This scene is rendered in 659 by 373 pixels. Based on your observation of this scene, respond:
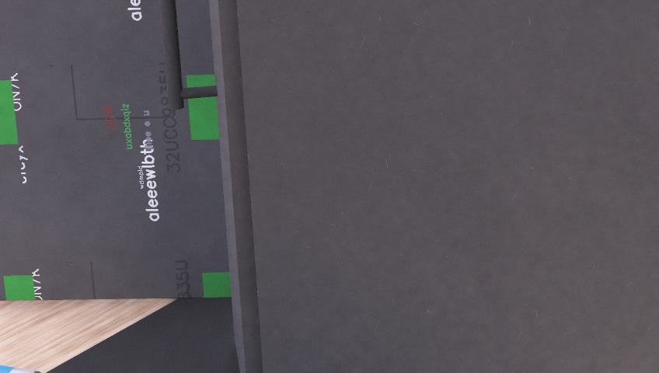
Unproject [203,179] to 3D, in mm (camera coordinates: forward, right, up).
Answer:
(1532, -101, 5)

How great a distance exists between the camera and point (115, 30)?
150.1 centimetres

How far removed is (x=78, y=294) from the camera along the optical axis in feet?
5.167

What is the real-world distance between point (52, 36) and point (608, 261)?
532 mm

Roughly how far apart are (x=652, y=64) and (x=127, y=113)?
0.522 m

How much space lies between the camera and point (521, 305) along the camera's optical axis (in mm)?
1212

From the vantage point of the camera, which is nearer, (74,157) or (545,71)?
(545,71)

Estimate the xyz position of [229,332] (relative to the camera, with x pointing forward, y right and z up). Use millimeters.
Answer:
(1490, -77, -113)

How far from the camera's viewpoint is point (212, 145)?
152.3 cm

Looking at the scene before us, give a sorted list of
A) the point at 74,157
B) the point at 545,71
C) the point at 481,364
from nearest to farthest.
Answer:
1. the point at 545,71
2. the point at 481,364
3. the point at 74,157

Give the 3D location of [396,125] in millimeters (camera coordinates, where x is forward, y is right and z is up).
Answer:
(1203, 42, 38)

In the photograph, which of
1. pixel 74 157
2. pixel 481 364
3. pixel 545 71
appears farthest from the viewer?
pixel 74 157

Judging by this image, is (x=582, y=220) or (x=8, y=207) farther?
(x=8, y=207)

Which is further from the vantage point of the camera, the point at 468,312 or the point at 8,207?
the point at 8,207

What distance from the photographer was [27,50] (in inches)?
59.61

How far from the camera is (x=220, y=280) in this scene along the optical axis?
1.558 meters

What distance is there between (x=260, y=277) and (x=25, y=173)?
34.8 centimetres

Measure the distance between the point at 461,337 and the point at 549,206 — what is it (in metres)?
0.110

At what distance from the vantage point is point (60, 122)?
5.019 feet

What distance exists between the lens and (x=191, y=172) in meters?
1.531

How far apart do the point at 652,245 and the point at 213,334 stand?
0.435m

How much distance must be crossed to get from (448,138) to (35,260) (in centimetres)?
49.8

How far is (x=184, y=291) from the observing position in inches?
61.57
